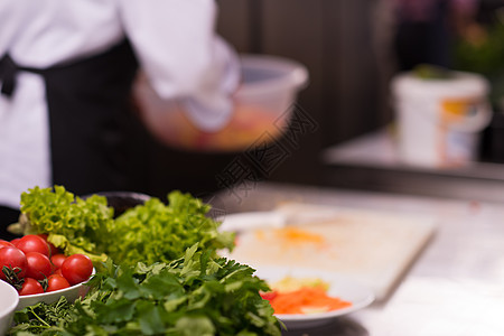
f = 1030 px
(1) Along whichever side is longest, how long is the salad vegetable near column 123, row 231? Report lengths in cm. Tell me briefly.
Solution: 34 centimeters.
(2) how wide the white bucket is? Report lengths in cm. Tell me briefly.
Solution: 30 centimeters or so.
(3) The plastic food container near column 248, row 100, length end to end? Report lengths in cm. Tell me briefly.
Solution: Looks like 34 centimeters.
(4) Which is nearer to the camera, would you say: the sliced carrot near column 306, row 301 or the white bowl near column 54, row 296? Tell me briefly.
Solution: The white bowl, by the look of it.
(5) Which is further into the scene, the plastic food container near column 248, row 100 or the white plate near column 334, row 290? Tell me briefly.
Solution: The plastic food container.
